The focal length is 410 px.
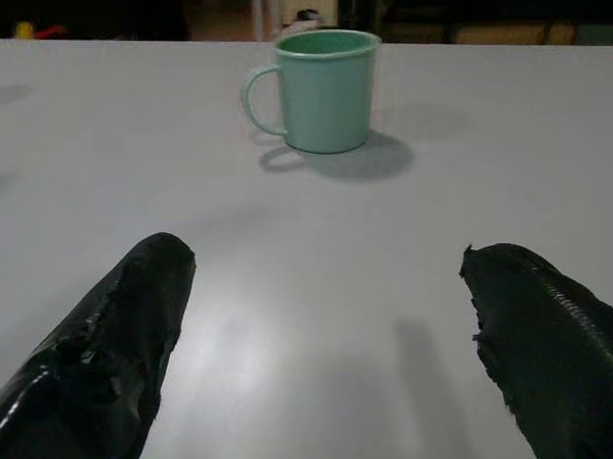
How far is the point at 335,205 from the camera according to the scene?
0.871 ft

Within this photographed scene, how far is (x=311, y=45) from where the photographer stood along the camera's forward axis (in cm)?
34.4

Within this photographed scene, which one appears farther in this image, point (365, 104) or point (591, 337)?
point (365, 104)

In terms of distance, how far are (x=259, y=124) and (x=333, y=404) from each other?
23.4 cm

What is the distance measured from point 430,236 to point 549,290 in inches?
6.39

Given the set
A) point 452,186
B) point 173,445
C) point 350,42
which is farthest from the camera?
point 350,42

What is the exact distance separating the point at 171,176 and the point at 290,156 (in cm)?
9.2

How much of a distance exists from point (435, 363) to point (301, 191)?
147 mm

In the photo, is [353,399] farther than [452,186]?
No

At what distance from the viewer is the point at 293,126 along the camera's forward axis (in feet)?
1.05

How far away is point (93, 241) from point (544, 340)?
0.801 feet

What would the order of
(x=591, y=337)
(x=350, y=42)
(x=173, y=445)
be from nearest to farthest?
(x=591, y=337), (x=173, y=445), (x=350, y=42)

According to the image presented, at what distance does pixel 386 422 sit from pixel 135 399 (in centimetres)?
11.0

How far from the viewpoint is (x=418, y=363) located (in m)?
0.17

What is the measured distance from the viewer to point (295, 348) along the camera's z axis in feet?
0.59

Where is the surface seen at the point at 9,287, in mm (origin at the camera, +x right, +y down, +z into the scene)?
(-159, 31, 218)

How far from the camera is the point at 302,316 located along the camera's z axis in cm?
19.4

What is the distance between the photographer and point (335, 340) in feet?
0.60

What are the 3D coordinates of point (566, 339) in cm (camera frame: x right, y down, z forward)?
(4.3, 1.8, 6.9)

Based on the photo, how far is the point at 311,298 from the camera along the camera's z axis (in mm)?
202

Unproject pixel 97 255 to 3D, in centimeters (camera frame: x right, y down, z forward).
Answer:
(-12.0, 1.5, 23.5)

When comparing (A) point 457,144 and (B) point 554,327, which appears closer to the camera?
(B) point 554,327

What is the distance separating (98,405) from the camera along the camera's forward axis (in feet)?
0.20
